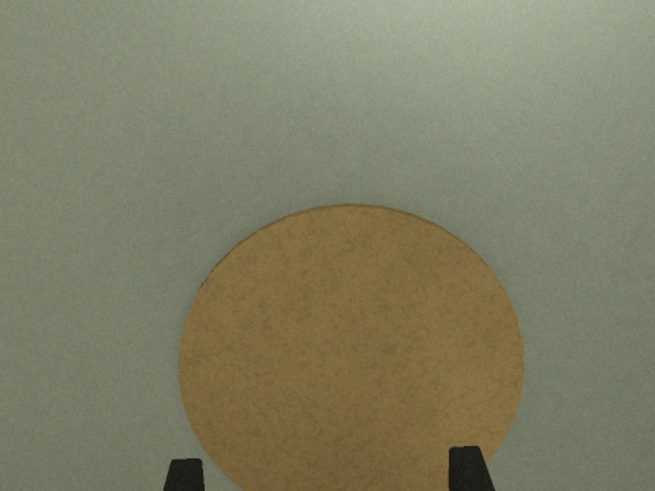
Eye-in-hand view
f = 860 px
(1) Find the distance between the coaster at (350, 353) and the camera. (Unit: inches) Round it. Don't use digits.
Solution: Ten inches
(2) What's the depth of the surface at (135, 162) in this frame (inches)? Round it. Don't use digits.
Solution: Nine inches
(3) In this image, is the surface at (486, 194) over 3.8 inches away from the camera? Return a boolean.
Solution: True
(4) How much distance separates the camera from the surface at (15, 108) (inches)? Round it. Don't use digits.
Solution: Nine inches
(5) Work out how far the surface at (348, 412) is from the camera's viewpoint. (Unit: inches) Round it. Don't use digits.
Solution: Ten inches
(6) How far does the camera sit from the surface at (195, 229) (inches)? Round it. Don't use digits.
Solution: Ten inches
(7) The surface at (195, 229) and the coaster at (350, 353): distance (inches)? Round it. Don't use digits.
Solution: Two inches
